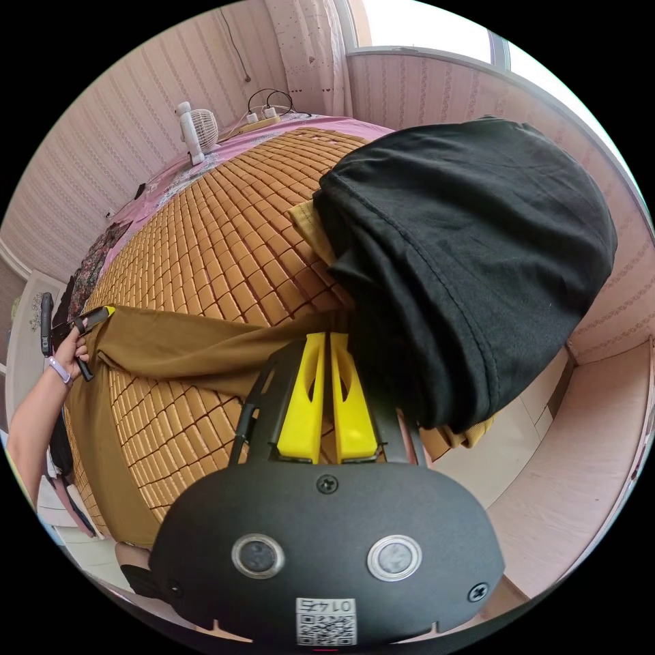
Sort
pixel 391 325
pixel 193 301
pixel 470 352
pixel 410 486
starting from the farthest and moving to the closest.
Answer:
pixel 193 301 → pixel 391 325 → pixel 470 352 → pixel 410 486

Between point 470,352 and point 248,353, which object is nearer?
point 470,352

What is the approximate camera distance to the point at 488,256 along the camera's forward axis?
88 mm

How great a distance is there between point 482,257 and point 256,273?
0.240 m

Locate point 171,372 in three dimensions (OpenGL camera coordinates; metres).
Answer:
(-0.208, -0.053, -0.200)

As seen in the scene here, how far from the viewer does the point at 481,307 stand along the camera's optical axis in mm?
74

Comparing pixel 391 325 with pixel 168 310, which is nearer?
pixel 391 325

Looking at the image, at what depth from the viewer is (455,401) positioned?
0.216ft

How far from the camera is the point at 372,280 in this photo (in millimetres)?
91

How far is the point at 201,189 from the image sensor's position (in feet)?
1.289

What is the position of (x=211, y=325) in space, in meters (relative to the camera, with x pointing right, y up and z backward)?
(-0.143, 0.009, -0.210)

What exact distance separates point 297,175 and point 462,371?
42.7 centimetres

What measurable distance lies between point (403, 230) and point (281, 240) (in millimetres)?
201

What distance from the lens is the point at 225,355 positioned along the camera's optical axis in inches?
7.48

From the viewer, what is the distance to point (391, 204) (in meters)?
0.111

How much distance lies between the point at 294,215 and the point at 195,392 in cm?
23.0

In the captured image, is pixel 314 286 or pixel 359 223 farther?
pixel 314 286

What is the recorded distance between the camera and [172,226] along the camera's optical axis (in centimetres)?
35.4

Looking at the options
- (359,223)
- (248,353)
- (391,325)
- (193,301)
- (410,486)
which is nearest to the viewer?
(410,486)

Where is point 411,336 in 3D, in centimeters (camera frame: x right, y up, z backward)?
(3.4, -0.1, -7.3)

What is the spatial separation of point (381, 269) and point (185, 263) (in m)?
0.358

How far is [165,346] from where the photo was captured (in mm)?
217

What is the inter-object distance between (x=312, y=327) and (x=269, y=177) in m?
0.377
